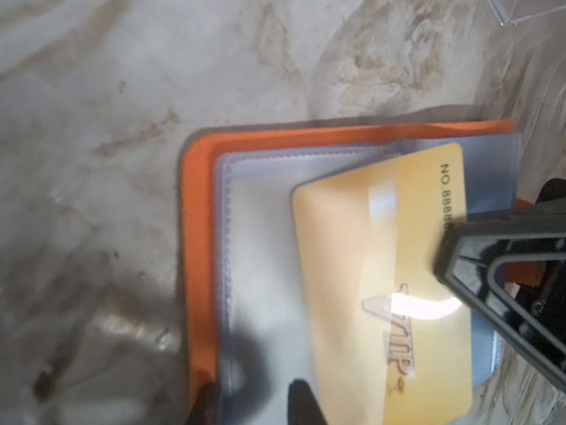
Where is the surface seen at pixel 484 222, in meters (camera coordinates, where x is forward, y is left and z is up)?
(0.125, -0.059, -0.002)

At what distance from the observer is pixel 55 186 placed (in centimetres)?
7.1

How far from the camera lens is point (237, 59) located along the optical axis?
0.09m

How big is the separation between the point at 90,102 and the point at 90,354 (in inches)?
1.84

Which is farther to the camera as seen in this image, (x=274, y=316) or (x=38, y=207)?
(x=274, y=316)

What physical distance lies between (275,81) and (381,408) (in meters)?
0.09

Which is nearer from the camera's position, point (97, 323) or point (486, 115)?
point (97, 323)

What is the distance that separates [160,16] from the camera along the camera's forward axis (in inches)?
3.05

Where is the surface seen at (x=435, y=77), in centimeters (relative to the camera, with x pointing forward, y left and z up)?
(14.2, -5.3, 4.4)

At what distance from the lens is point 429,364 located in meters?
0.13

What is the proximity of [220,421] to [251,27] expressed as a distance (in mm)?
81

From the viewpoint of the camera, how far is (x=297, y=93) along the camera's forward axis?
0.10 meters

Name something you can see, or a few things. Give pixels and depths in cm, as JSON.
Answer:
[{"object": "gold credit card", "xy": [371, 300], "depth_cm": 11.8}]

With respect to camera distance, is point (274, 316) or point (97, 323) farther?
point (274, 316)

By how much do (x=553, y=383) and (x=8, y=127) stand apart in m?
0.16

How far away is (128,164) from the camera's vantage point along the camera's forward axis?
0.08m

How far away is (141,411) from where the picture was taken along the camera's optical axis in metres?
0.09

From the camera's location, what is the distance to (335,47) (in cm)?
10.9
